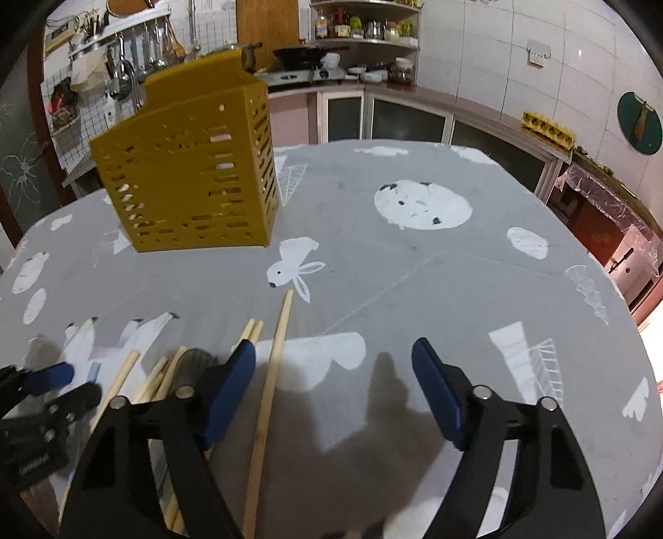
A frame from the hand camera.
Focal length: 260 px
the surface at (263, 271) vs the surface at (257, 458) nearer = surface at (257, 458)
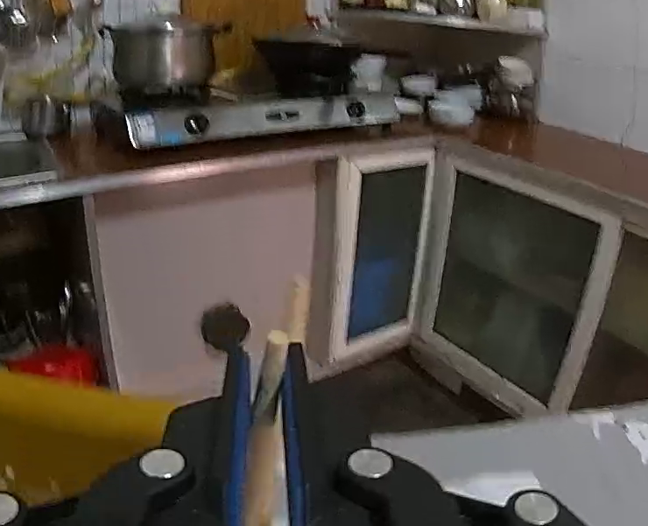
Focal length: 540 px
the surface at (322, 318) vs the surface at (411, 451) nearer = surface at (411, 451)
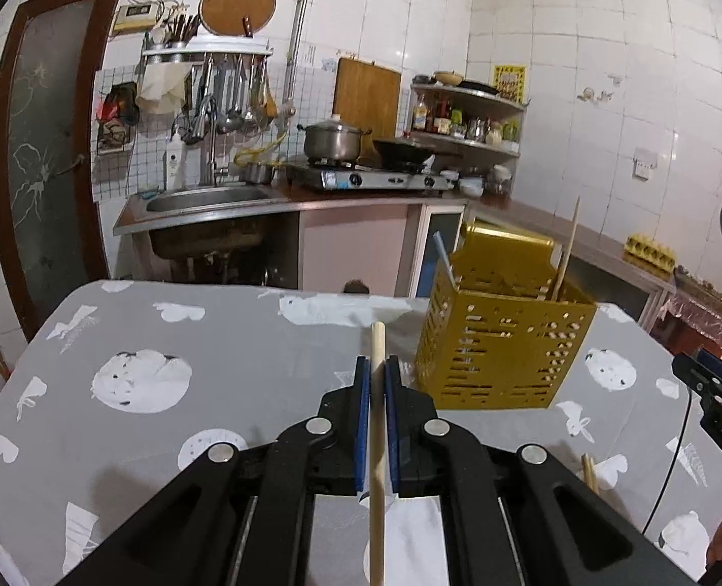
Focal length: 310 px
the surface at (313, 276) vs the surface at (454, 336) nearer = surface at (454, 336)
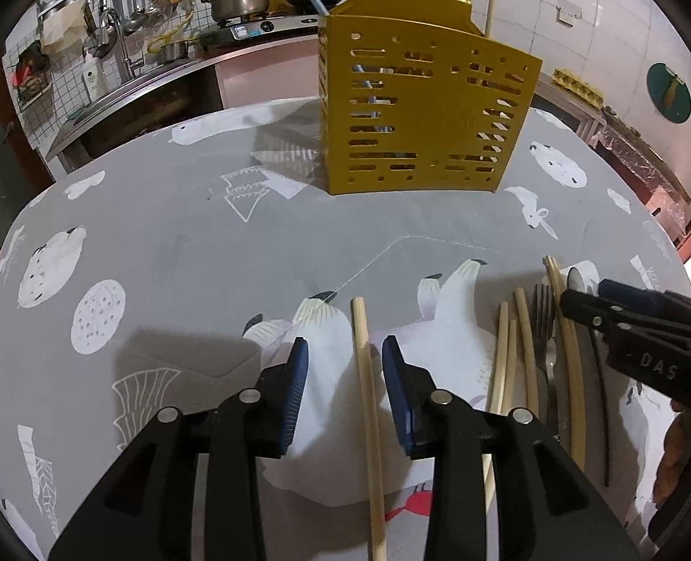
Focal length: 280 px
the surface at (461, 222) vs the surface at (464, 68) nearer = surface at (464, 68)
